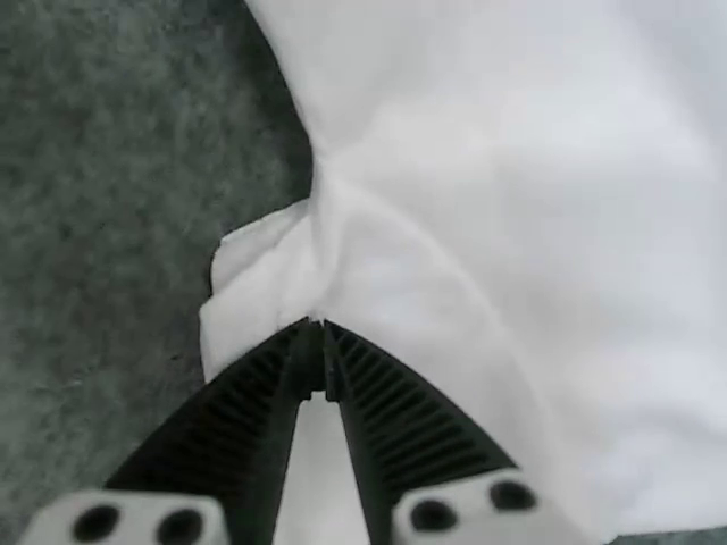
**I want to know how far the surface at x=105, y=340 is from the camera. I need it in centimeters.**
The camera is 14.0 cm from the surface at x=105, y=340.

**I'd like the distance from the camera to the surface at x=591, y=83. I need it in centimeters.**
Estimated at 12.0 cm.

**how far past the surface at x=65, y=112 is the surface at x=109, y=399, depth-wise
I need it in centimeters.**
By about 2.9 cm.

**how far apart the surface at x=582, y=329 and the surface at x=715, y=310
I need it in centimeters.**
They're about 3.8 cm apart.

